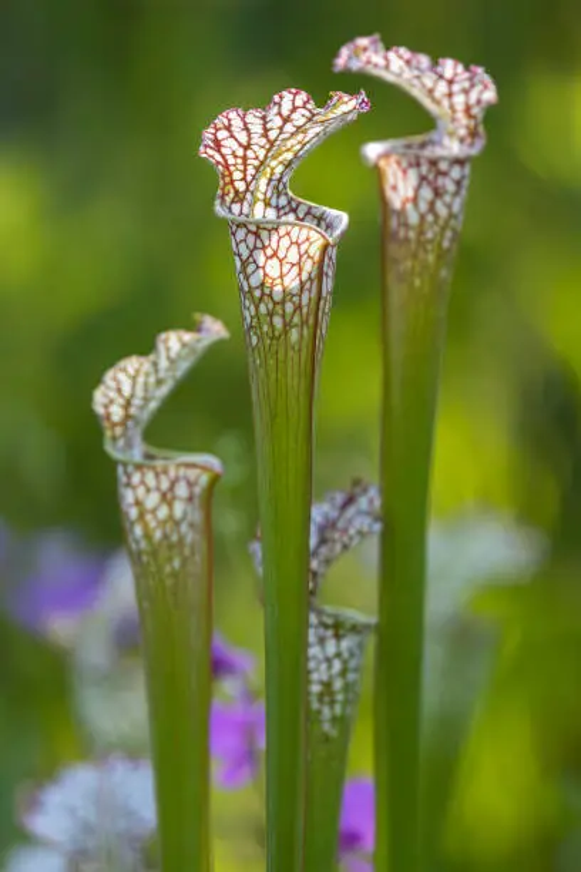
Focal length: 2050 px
**Please tell me the depth of the tall pitcher plant @ (279,398) as seen from the camera. Answer in metres. Roughly is fine.**
0.72 m

